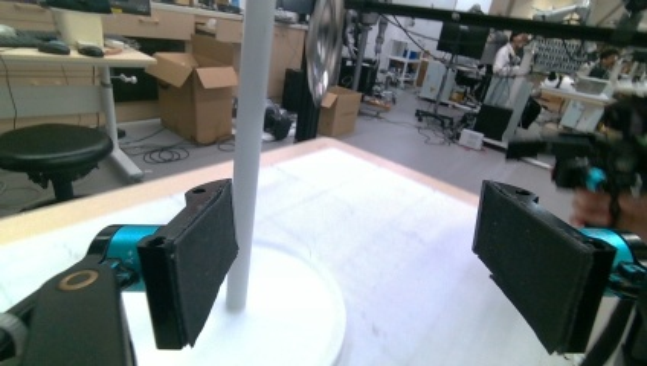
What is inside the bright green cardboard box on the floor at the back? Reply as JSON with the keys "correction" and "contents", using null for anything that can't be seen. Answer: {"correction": "There is no bright green cardboard box; the cardboard boxes on the floor are brown.", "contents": null}
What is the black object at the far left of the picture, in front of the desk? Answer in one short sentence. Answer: It is a stool with a round black seat.
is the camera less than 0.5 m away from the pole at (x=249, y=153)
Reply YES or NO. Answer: YES
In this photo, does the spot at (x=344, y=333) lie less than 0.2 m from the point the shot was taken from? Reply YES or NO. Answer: NO
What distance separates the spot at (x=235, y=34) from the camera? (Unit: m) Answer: 2.550 m or so.
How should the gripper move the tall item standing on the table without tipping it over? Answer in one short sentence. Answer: Grip it gently low down near its base, keep it upright, and move it slowly.
